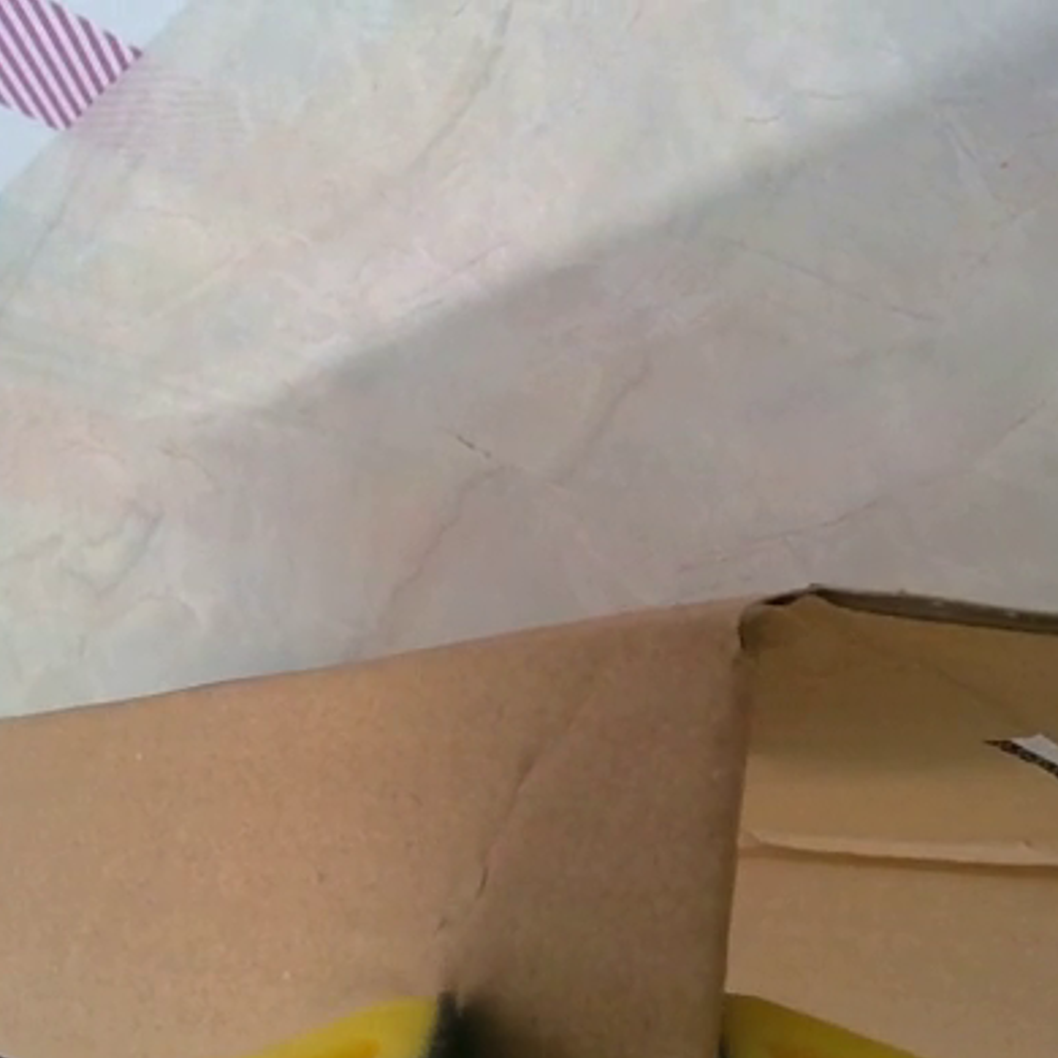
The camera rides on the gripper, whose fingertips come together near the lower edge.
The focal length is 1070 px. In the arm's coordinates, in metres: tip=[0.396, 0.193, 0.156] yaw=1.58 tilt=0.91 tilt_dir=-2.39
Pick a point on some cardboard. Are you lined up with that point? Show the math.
Cardboard: at (595, 777)
Spot straight below the gripper: (571, 1054)
Error right in the picture ≈ 0.009 m
Error up in the picture ≈ 0.024 m
Picture right, in the arm's axes = (cos(yaw), sin(yaw)) = (cos(1.58), sin(1.58)) = (-0.009, 1.000)
Picture up, in the arm's axes = (-sin(yaw), cos(yaw)) = (-1.000, -0.009)
Move = error right × picture right + error up × picture up = 0.009 × (-0.009, 1.000) + 0.024 × (-1.000, -0.009) = (-0.024, 0.009) m
Goal = tip + move = (0.396, 0.193) + (-0.024, 0.009) = (0.372, 0.202) m
Length of the move = √((-0.024)² + 0.009²) = 0.026 m
Lined up (within 0.02 m)? 0.026 ≥ 0.02, so no
